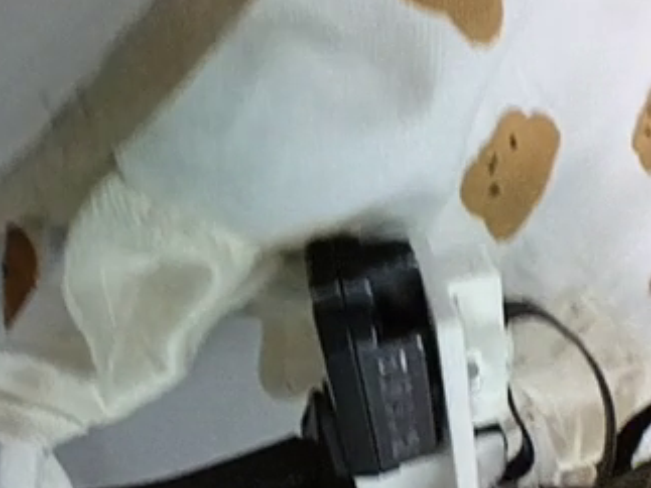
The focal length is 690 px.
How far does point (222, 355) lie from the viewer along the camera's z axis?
300 mm

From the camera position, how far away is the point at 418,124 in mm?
142

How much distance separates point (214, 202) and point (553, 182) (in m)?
0.119

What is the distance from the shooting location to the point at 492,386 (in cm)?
15.2

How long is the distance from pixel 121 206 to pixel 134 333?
3.2 centimetres

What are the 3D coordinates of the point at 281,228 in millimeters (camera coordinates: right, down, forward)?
(-9, -3, 143)

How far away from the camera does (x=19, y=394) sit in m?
0.153

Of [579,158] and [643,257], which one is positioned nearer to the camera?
[579,158]

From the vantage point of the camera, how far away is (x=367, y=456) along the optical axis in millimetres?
151

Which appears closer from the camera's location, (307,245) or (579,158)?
(307,245)

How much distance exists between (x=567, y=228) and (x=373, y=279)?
110 millimetres

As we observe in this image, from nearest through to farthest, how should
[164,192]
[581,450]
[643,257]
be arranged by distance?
[164,192] < [643,257] < [581,450]

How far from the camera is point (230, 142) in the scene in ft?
0.423

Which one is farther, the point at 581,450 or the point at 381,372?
the point at 581,450

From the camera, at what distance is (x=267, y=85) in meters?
0.127

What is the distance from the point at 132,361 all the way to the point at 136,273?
0.025m

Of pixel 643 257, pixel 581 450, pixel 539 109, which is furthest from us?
pixel 581 450

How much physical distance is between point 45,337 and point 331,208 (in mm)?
73

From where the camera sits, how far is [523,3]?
0.153m

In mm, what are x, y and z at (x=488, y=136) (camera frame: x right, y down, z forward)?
(45, -29, 184)

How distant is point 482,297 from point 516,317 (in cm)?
11.0

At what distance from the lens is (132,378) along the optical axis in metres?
0.155

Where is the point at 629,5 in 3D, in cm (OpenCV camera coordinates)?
(10.4, -7.5, 20.5)
